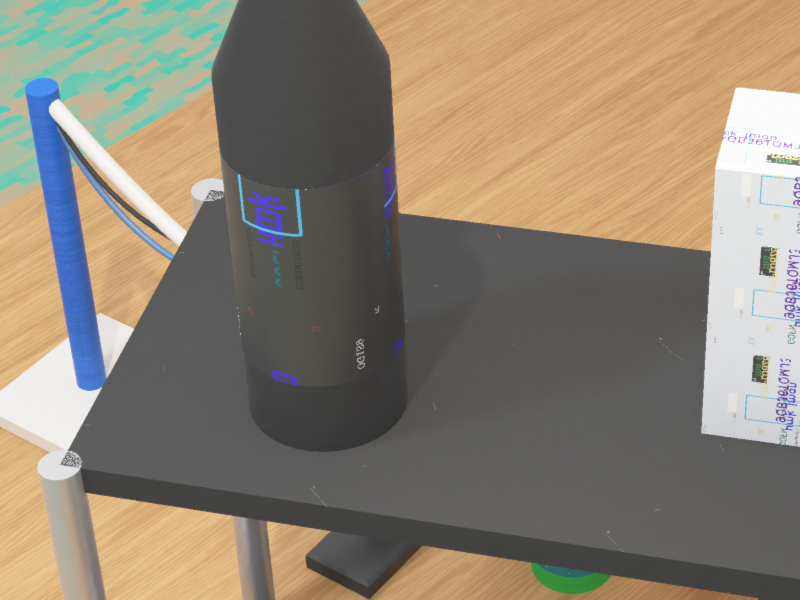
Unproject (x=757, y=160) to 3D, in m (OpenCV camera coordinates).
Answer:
(0.150, -0.059, 0.954)

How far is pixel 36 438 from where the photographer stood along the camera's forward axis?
5.093 feet

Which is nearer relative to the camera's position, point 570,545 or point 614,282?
point 570,545

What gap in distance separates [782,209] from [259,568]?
53.0cm

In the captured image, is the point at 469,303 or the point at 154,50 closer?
the point at 469,303

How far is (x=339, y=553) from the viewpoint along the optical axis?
1.45 m

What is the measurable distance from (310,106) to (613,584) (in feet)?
1.94

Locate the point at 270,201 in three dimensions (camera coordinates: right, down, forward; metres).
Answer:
(-0.055, -0.042, 0.962)

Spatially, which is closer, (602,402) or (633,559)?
(633,559)

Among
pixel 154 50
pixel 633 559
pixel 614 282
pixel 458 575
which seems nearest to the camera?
pixel 633 559

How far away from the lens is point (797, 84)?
73.35 inches

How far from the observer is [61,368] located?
1.60 meters

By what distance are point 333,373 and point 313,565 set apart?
0.45 meters

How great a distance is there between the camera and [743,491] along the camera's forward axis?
3.333 ft

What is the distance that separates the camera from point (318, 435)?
1.04 metres

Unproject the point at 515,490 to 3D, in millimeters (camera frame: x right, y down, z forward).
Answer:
(52, 86, 1023)

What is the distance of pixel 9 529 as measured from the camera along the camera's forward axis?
4.913ft

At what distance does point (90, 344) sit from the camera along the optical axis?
61.23 inches

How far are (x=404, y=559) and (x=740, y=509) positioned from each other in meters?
0.47

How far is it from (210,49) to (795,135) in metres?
2.69

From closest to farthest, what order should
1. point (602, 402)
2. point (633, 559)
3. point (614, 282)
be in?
point (633, 559) < point (602, 402) < point (614, 282)

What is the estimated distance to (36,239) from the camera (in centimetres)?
174.4

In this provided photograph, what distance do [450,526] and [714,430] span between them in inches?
5.25
